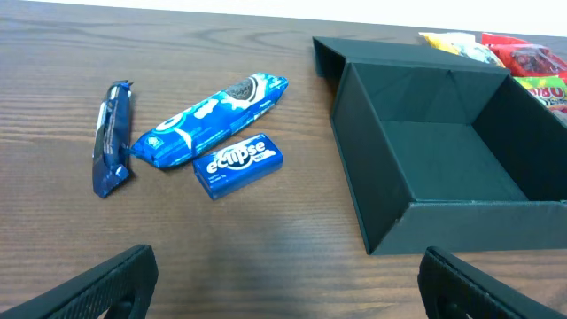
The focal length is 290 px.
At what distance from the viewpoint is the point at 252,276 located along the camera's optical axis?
0.219 meters

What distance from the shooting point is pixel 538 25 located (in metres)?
0.668

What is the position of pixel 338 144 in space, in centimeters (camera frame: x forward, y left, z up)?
(32.7, -6.1, 1.8)

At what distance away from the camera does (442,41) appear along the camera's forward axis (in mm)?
515

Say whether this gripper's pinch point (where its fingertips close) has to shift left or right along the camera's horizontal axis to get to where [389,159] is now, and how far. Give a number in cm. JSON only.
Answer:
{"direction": "right", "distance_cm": 7.9}

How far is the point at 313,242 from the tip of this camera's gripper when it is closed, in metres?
0.155

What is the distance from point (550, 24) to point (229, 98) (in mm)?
818

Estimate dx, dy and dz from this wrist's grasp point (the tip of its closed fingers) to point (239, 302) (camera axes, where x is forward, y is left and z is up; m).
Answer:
(0.110, 0.032, -0.068)

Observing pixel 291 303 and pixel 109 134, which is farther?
pixel 109 134

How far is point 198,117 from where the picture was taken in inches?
10.74

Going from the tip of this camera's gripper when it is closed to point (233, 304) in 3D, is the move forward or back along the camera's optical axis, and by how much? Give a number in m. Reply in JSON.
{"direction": "forward", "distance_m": 0.109}

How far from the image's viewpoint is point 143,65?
1.289 ft

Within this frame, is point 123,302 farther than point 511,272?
No

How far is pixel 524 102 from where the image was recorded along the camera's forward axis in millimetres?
310

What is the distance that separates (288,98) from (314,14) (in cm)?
29.8

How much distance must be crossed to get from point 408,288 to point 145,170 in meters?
0.253

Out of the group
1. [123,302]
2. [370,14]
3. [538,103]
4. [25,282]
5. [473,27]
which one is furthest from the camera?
[473,27]

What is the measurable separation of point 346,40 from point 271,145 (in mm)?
247

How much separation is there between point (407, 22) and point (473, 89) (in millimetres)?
349

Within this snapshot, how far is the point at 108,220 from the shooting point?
23.5 cm

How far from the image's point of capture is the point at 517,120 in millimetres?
317

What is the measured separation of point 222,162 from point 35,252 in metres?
0.153

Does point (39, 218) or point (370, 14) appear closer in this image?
point (39, 218)

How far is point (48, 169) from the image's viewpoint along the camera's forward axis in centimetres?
26.0

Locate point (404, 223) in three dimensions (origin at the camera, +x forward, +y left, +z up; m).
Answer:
(0.201, -0.083, -0.044)

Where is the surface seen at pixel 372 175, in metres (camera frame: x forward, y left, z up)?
(0.243, -0.073, -0.012)

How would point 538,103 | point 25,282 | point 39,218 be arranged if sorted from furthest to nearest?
point 538,103
point 39,218
point 25,282
